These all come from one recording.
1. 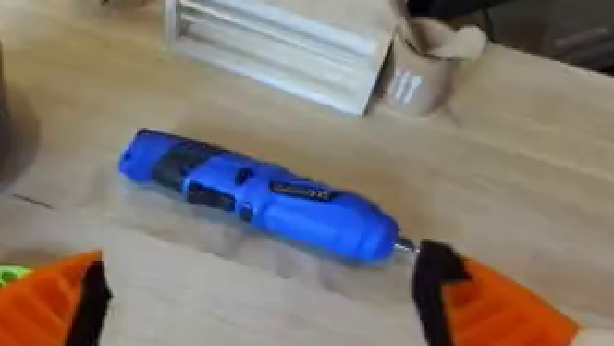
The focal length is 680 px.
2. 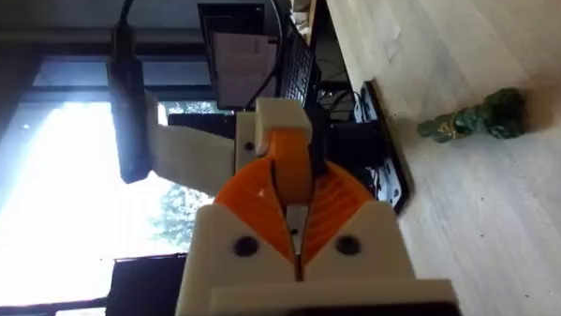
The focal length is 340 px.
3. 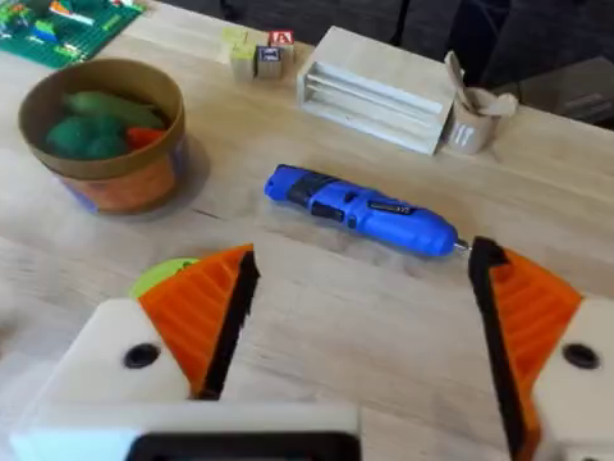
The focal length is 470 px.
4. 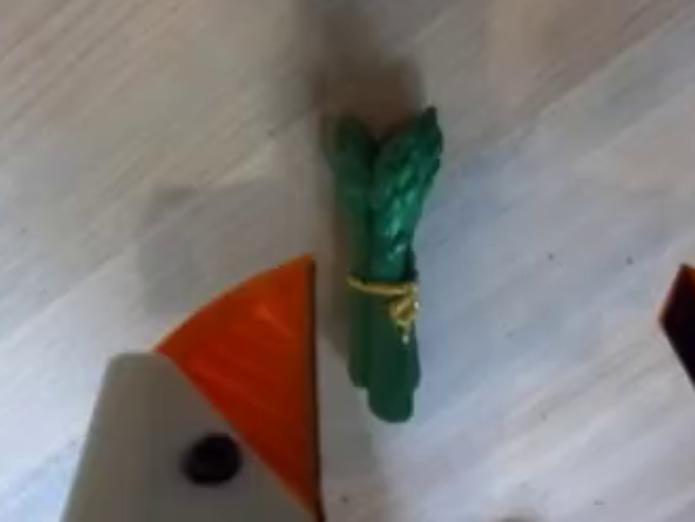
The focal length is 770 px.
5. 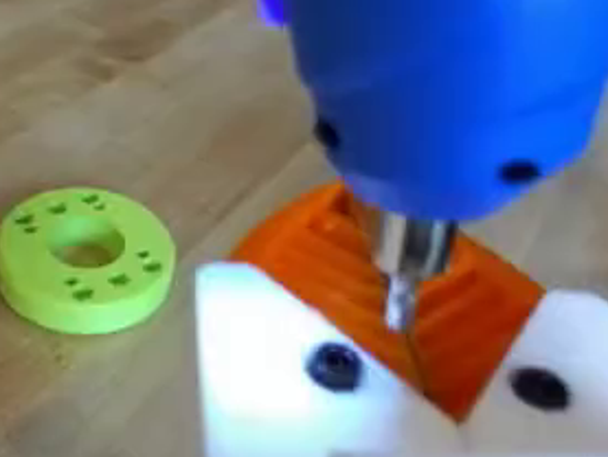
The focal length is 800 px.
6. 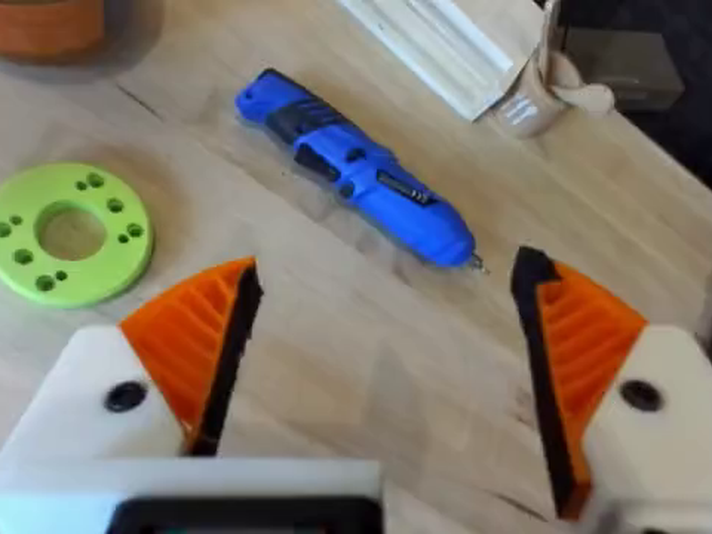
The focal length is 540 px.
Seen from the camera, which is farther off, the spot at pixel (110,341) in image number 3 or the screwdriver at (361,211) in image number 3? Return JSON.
{"answer": "screwdriver at (361,211) in image number 3"}
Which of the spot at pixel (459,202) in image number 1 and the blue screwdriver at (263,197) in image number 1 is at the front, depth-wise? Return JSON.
{"answer": "blue screwdriver at (263,197) in image number 1"}
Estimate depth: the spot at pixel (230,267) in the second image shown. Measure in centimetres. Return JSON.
{"answer_cm": 11.1}
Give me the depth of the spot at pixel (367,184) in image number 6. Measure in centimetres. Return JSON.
{"answer_cm": 39.6}
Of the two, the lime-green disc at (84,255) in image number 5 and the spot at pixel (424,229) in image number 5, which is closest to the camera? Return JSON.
{"answer": "spot at pixel (424,229) in image number 5"}
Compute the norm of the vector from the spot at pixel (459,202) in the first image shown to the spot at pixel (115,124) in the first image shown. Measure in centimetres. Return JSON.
{"answer_cm": 28.2}
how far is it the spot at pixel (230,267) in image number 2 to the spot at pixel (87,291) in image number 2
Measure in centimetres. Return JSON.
{"answer_cm": 285.3}
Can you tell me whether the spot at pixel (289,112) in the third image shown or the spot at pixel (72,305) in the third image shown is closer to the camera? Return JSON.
{"answer": "spot at pixel (72,305) in the third image shown"}
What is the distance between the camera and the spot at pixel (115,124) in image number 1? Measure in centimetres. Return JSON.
{"answer_cm": 53.8}
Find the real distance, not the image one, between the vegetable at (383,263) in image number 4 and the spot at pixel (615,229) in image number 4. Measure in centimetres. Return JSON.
{"answer_cm": 9.1}
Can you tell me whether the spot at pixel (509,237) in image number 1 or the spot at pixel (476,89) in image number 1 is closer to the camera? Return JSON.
{"answer": "spot at pixel (509,237) in image number 1"}
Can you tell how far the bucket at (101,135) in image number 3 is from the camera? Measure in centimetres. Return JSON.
{"answer_cm": 43.8}
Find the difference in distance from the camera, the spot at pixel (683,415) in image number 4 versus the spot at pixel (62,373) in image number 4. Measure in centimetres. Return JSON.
{"answer_cm": 4.4}
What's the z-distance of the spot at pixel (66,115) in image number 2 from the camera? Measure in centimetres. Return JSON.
{"answer_cm": 327.3}
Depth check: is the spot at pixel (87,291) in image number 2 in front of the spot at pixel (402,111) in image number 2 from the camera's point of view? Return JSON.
{"answer": false}
